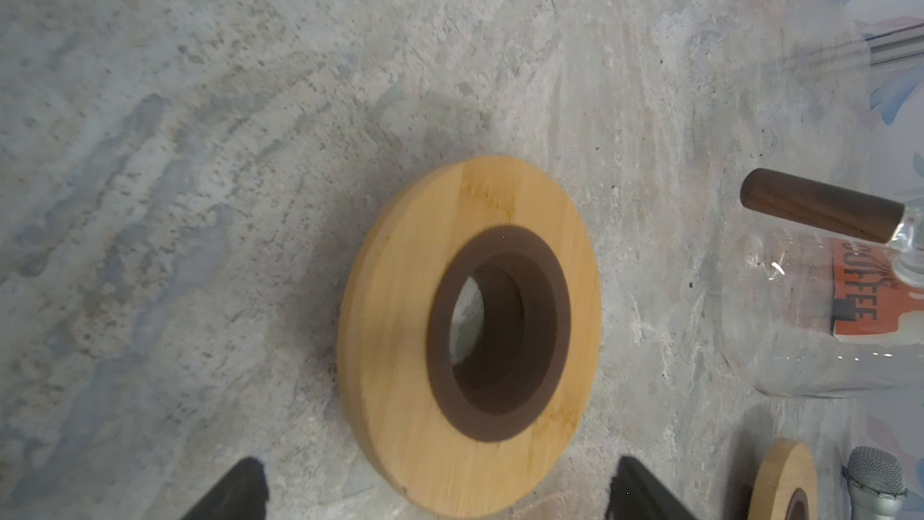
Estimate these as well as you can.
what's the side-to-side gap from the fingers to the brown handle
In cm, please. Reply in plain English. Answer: Compared with the fingertips, the brown handle sits off to the side by 19.9 cm right.
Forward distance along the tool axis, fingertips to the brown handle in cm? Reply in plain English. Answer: Only counting the approach direction, the brown handle is forward of the fingertip plane by 13.9 cm.
